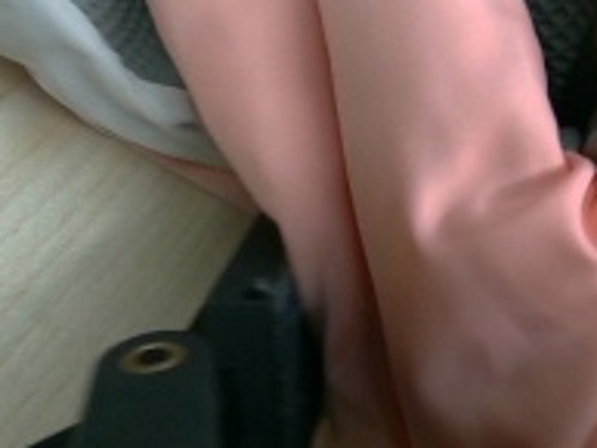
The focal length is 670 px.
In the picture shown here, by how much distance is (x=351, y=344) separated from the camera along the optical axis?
79 mm

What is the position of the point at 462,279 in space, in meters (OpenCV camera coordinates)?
(0.016, 0.006, 0.065)

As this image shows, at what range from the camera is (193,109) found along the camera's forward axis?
85 millimetres

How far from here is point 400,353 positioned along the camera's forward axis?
0.07m

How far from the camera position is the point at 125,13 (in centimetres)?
8.5

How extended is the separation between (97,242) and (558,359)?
0.07m

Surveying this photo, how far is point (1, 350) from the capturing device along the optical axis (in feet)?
0.31

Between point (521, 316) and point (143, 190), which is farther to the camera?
point (143, 190)

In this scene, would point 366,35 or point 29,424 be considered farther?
point 29,424

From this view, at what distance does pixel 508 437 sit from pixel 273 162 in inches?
1.56

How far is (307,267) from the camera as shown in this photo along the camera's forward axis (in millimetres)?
79

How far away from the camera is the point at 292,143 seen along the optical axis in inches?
3.07

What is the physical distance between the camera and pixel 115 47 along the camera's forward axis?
0.08 m

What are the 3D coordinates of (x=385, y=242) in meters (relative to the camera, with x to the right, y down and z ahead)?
(0.009, 0.002, 0.070)

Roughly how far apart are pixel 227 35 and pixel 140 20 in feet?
0.05

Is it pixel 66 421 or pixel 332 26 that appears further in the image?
pixel 66 421

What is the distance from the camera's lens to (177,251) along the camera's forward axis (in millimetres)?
106

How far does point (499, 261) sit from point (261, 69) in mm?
35

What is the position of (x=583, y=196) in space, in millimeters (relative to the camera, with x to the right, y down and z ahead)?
(28, -3, 61)
